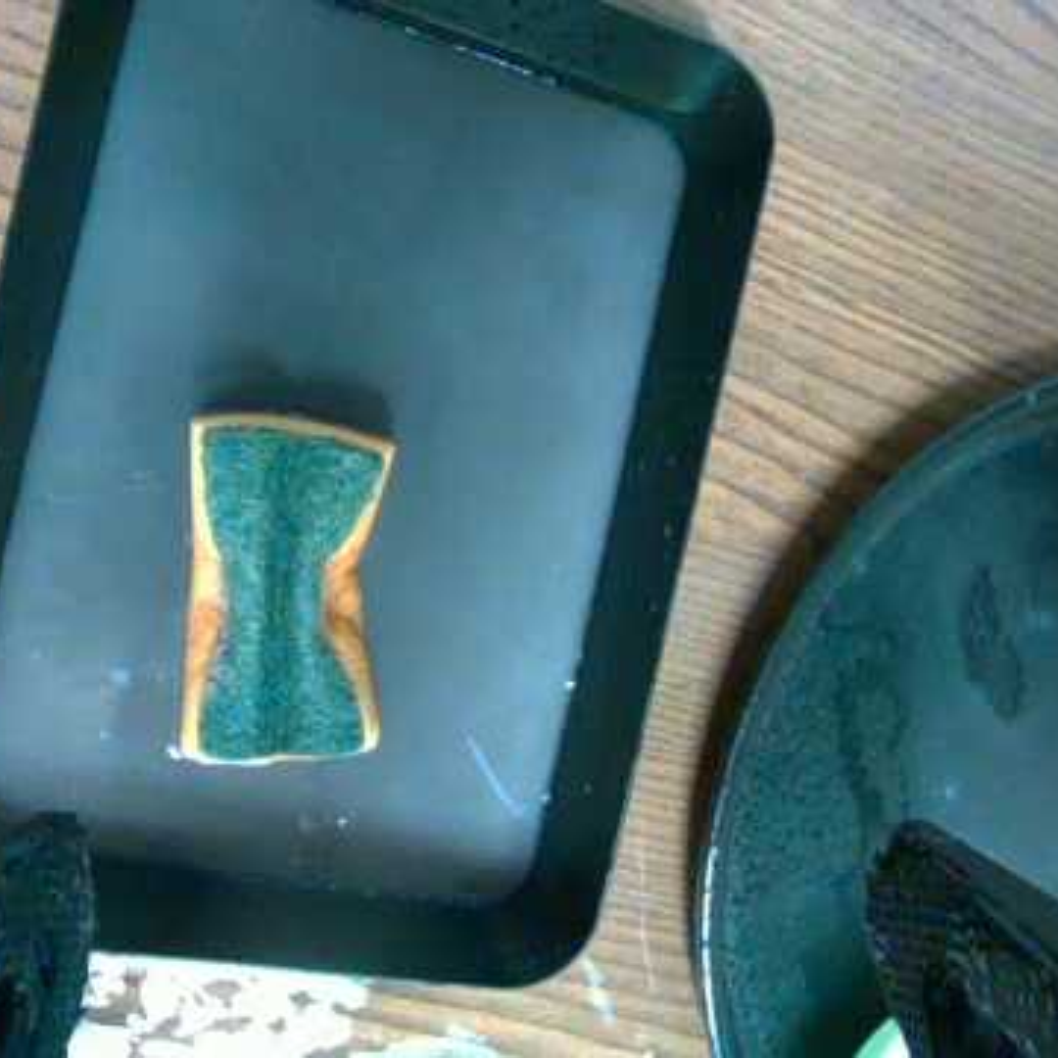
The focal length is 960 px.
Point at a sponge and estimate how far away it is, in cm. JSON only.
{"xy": [289, 471], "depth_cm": 24.9}
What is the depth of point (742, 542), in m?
0.322
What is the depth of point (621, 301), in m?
0.304
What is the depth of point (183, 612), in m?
0.274
